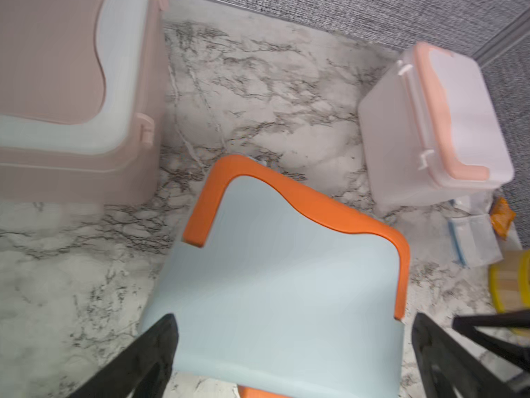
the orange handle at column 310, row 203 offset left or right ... 1.9 centimeters to the right.
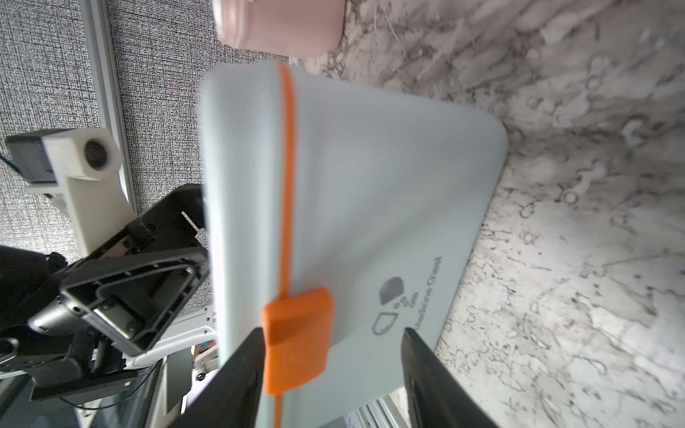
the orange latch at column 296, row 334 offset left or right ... 1.5 centimeters to the left.
